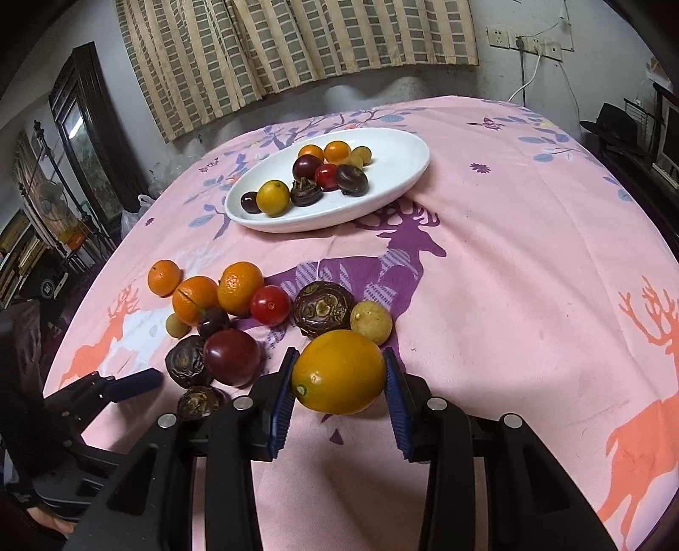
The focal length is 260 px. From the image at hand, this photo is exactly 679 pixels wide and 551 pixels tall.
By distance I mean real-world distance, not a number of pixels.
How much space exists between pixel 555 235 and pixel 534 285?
0.267 feet

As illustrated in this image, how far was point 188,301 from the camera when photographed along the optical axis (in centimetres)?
18.5

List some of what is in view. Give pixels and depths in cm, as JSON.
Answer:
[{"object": "white oval plate", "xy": [395, 187], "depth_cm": 21.0}, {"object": "yellow-orange fruit", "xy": [338, 373], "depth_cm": 9.2}]

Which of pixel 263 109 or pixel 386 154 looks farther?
pixel 263 109

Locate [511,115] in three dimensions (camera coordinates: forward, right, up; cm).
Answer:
(36.3, 35.2, 35.7)

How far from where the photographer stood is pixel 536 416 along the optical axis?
10.0cm

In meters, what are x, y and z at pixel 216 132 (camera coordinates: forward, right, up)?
(1.000, -0.604, 0.759)

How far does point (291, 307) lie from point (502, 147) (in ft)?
1.181

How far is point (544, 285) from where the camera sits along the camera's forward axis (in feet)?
0.442

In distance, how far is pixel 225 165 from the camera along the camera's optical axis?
1.619 feet

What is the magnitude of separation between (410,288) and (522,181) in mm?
205

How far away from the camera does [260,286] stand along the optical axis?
7.51 inches

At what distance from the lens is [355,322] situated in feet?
0.503

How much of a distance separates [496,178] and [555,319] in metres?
0.192

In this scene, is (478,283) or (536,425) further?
(478,283)

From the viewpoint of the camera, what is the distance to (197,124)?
2.895ft

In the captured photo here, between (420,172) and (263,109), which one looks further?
(263,109)

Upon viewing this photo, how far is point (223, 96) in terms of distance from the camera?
733 millimetres
